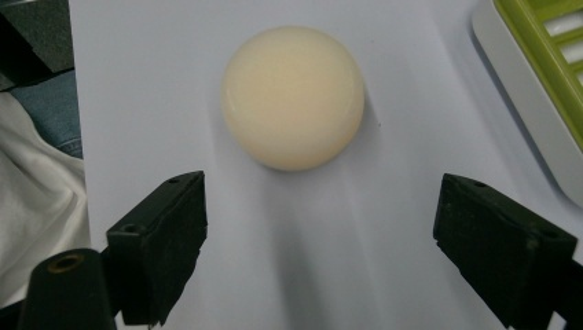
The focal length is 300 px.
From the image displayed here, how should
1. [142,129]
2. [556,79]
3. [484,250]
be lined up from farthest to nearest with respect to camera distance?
[142,129] → [556,79] → [484,250]

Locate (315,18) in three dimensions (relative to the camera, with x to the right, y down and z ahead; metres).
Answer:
(0.015, -0.087, 0.176)

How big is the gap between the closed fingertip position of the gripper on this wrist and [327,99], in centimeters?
3.8

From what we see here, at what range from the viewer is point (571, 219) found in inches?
5.72

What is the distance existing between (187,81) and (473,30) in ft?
0.547

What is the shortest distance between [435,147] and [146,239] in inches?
5.64

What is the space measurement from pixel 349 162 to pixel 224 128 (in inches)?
2.73

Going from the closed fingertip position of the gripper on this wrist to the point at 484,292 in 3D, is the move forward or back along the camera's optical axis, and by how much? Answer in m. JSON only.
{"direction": "back", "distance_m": 0.036}

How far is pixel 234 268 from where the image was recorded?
145mm

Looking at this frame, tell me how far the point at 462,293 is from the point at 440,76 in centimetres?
11.3

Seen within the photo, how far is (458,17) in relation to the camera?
173 millimetres

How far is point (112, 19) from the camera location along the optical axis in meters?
0.180

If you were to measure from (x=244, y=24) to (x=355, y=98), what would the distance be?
0.305ft

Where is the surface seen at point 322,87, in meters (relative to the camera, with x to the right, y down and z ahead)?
(0.014, -0.033, 0.126)

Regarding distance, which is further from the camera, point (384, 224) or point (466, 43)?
point (466, 43)

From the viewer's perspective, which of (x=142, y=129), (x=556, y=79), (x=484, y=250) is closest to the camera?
(x=484, y=250)

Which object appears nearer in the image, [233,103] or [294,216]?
[233,103]

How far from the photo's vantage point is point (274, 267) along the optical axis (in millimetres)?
145

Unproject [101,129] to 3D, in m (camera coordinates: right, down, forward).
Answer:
(-0.104, -0.020, 0.163)

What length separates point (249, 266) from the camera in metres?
0.145

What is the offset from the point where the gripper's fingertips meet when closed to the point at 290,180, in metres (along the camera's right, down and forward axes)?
(-0.009, -0.001, 0.042)

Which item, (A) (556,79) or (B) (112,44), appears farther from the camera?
(B) (112,44)

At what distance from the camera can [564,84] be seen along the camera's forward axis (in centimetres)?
12.6

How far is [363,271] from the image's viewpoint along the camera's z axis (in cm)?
14.3

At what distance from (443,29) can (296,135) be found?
119 millimetres

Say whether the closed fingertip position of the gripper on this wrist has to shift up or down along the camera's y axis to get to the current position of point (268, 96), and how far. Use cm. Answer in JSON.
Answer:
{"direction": "up", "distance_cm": 3.7}

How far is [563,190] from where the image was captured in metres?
0.140
